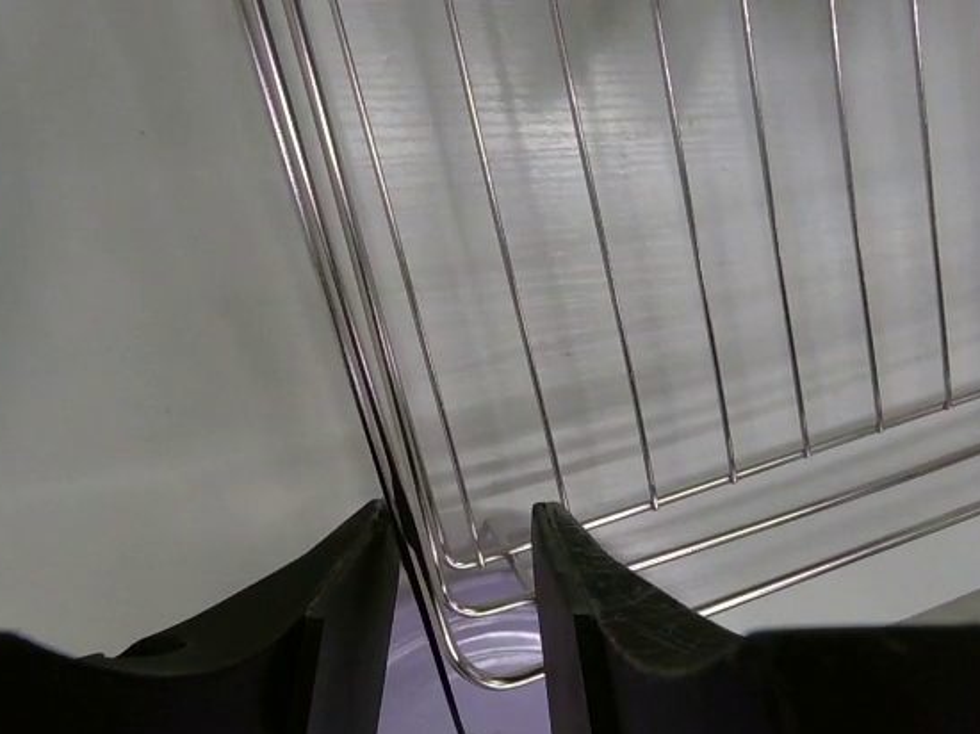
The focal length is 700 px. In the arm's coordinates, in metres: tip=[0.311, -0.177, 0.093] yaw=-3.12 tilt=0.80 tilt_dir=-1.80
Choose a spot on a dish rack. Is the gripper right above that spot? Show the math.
Dish rack: pixel (654, 257)
Spot straight below the gripper: (416, 463)
Offset right in the picture ≈ 0.079 m
Offset up in the picture ≈ 0.064 m
Picture right, in the arm's axes = (cos(yaw), sin(yaw)) = (cos(-3.12), sin(-3.12)) = (-1.000, -0.022)
Picture up, in the arm's axes = (-sin(yaw), cos(yaw)) = (0.022, -1.000)
Move = offset right × picture right + offset up × picture up = 0.079 × (-1.000, -0.022) + 0.064 × (0.022, -1.000) = (-0.078, -0.066) m
Goal = tip + move = (0.311, -0.177) + (-0.078, -0.066) = (0.233, -0.243) m
Length of the move = √((-0.078)² + (-0.066)²) = 0.102 m
Lined up (within 0.02 m)? 0.102 ≥ 0.02, so no
